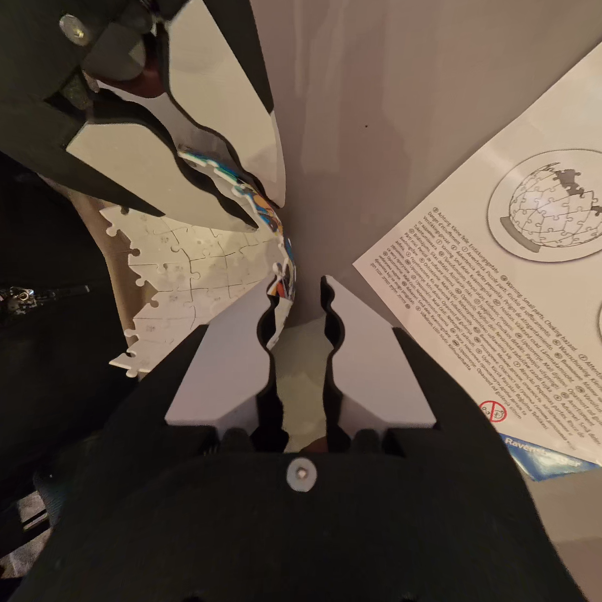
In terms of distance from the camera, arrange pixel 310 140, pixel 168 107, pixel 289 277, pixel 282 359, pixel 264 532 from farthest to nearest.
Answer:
pixel 168 107, pixel 282 359, pixel 310 140, pixel 289 277, pixel 264 532

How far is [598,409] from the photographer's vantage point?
0.12 meters

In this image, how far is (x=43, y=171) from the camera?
92 mm

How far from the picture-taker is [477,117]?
0.416 ft

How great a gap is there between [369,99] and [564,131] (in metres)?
0.10

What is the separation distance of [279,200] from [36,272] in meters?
0.25

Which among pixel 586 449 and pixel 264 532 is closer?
pixel 264 532

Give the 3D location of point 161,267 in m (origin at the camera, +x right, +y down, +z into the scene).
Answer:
(-0.106, -0.026, 0.193)

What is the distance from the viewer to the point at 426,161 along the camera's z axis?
0.14 meters

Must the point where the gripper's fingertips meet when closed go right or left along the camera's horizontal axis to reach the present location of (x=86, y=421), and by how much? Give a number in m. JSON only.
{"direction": "left", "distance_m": 0.222}

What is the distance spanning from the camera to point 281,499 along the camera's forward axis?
4.6 cm

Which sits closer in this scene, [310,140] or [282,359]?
[310,140]

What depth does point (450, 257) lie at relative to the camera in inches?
5.43

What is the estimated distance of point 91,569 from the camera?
0.04 m

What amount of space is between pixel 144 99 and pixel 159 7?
0.22 m

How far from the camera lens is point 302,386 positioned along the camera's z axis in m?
0.19

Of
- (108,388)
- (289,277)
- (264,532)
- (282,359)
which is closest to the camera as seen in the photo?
(264,532)

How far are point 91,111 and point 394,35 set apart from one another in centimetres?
15.8

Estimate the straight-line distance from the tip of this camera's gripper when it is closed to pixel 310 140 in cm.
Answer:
9.4

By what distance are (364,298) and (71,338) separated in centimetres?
28.3

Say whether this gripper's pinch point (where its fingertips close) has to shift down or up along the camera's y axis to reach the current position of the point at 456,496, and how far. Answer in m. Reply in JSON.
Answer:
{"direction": "down", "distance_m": 0.051}

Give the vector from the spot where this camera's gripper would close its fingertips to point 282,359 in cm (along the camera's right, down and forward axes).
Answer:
(-1.4, 6.0, 4.4)

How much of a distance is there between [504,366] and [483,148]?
0.11m

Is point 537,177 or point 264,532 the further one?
point 537,177

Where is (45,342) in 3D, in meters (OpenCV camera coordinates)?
(-0.236, 0.038, 0.233)

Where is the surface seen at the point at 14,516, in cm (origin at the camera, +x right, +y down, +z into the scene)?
(-127.0, 95.3, 111.8)

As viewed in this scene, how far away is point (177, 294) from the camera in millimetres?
195
